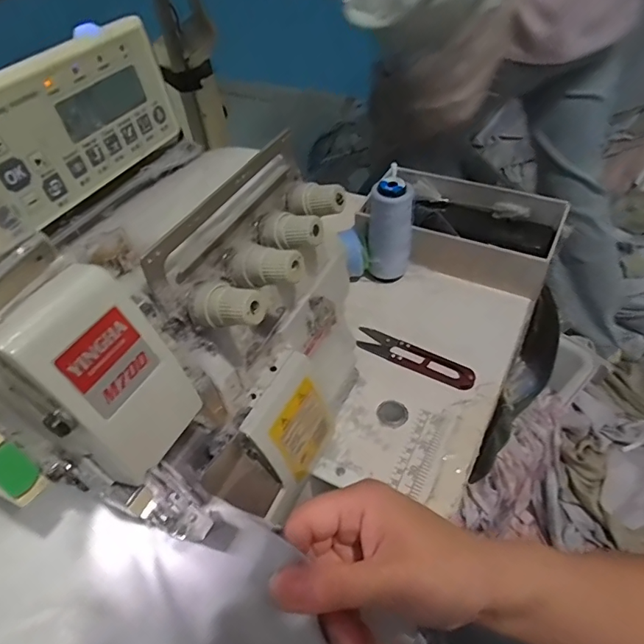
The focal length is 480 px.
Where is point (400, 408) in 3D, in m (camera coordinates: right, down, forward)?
(0.069, 0.076, 0.420)

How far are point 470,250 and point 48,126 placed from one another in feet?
1.276

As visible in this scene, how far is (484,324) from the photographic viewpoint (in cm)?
48.4

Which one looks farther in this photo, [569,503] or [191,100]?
[569,503]

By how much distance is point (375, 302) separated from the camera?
20.48 inches

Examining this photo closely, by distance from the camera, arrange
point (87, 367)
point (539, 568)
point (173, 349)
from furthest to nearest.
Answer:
1. point (539, 568)
2. point (173, 349)
3. point (87, 367)

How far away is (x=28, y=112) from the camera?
0.233 meters

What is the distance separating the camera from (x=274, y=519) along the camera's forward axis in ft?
1.044

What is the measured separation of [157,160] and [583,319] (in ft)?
3.875

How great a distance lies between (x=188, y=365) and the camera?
231 mm

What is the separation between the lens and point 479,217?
0.571m

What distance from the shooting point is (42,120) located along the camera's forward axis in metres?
0.241

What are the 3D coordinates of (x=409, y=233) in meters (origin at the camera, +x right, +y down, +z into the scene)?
(0.091, -0.092, 0.503)

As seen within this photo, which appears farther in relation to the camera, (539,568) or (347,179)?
(347,179)

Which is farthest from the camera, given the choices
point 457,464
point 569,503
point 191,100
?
point 569,503

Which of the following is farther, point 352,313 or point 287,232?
point 352,313

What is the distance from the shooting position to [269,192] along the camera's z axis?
288 mm

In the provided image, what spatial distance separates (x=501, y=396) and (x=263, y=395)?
0.240 metres

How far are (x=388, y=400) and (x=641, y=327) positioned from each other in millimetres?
1099

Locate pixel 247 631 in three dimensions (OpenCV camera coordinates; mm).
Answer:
(-35, 148, 226)

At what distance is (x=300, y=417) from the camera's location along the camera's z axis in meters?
0.324

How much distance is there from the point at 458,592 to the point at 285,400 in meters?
0.147

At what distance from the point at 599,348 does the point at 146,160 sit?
1236 millimetres
